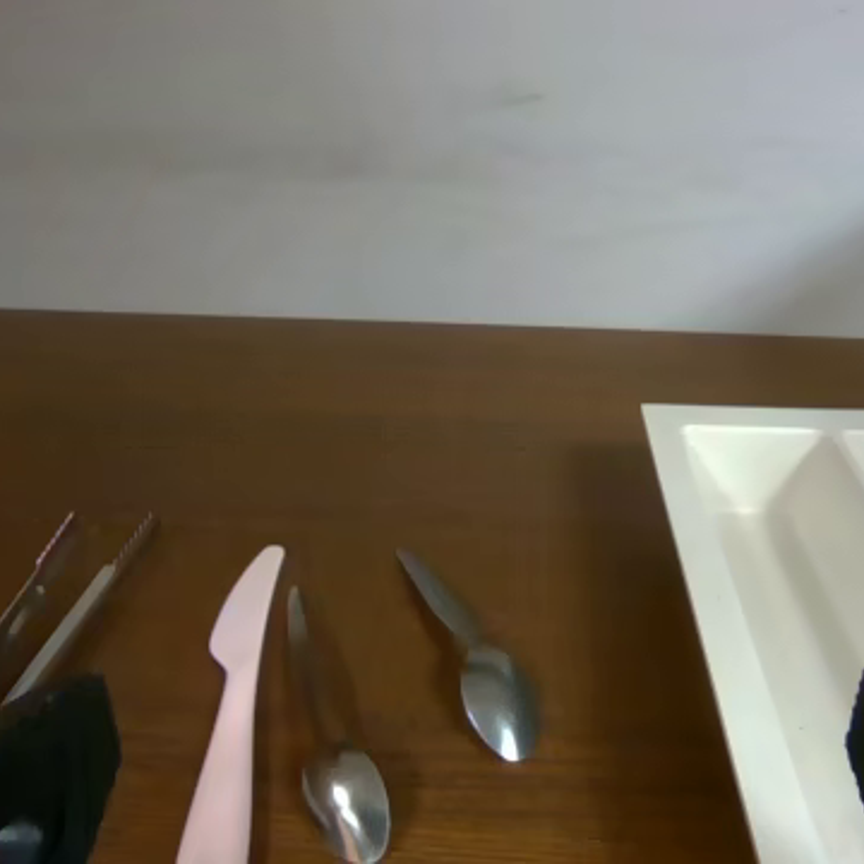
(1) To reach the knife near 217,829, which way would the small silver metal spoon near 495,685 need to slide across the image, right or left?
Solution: left
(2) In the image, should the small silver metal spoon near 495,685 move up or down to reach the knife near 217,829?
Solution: down
